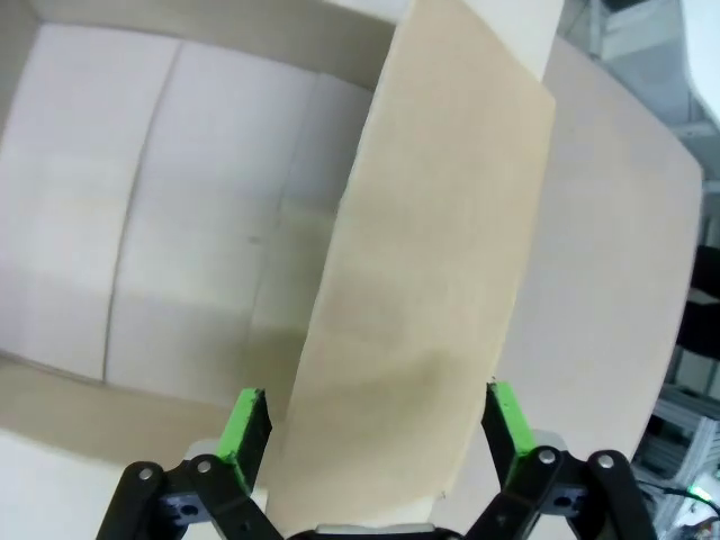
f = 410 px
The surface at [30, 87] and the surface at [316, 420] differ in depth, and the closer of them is the surface at [316, 420].
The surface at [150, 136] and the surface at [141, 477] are 22.6 cm apart.
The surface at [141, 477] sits 8.8 cm from the camera.
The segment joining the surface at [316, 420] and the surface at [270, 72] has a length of 22.9 cm.
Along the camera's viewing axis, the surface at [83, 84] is 21.6 cm out.
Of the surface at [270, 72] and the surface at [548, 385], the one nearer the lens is the surface at [270, 72].
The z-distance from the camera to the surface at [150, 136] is 23.7 cm.
